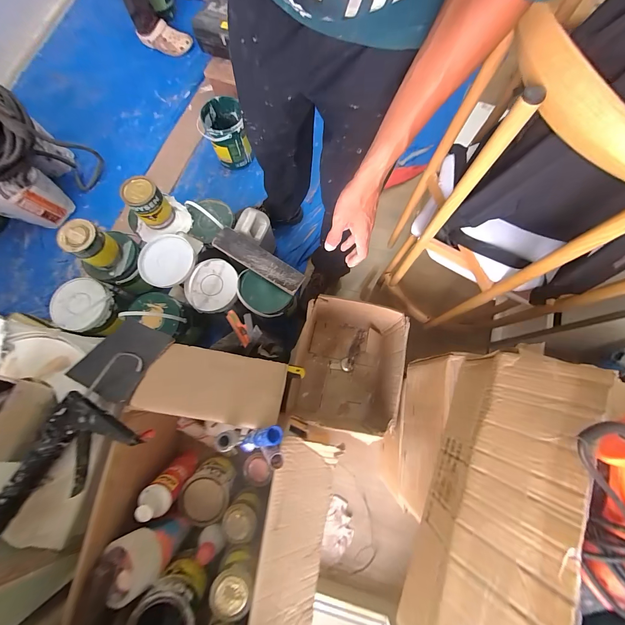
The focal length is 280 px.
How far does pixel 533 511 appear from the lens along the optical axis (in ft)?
0.983

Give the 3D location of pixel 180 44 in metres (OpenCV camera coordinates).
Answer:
(-0.676, -1.376, 1.440)

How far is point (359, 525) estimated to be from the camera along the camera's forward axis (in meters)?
0.926

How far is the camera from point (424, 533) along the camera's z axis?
451 millimetres

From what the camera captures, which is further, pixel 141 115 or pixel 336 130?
pixel 141 115

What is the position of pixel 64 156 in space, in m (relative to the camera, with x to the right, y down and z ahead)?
(-1.122, -0.704, 1.267)

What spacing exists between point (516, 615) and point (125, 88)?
242.3 centimetres

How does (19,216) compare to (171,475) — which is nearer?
(171,475)

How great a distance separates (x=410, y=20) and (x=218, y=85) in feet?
3.910

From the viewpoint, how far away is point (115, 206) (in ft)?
4.097

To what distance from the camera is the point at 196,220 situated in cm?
96.6

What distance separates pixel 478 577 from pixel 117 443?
1.876ft

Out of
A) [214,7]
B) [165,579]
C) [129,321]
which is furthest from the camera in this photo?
[214,7]

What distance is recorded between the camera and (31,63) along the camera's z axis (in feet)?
4.628

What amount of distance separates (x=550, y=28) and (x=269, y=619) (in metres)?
0.897

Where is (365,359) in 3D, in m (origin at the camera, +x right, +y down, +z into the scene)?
(0.196, 0.174, 1.048)

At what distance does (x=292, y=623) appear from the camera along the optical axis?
1.604 ft

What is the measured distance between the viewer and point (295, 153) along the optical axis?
2.561ft

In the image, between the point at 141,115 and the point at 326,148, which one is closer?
the point at 326,148

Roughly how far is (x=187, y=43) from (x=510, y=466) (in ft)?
6.900

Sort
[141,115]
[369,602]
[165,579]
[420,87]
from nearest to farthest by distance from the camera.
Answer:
[420,87], [165,579], [369,602], [141,115]

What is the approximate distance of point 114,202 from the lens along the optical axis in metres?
1.246

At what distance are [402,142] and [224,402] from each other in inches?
19.86
